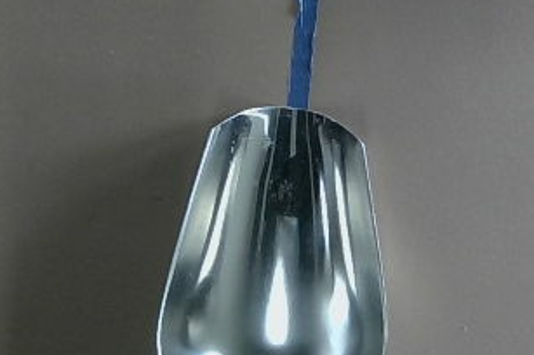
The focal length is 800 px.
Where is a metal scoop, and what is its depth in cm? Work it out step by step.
Position in the image: (270, 328)
Endpoints: (159, 322), (383, 322)
Span in pixels = 383 - 159 = 224 px
Actual span: about 9.7 cm
Distance = focal length * actual span / span in pixels = 800 * 9.7 / 224 = 34.6 cm
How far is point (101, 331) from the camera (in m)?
0.381
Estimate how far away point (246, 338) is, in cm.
35.4
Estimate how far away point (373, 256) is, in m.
0.363
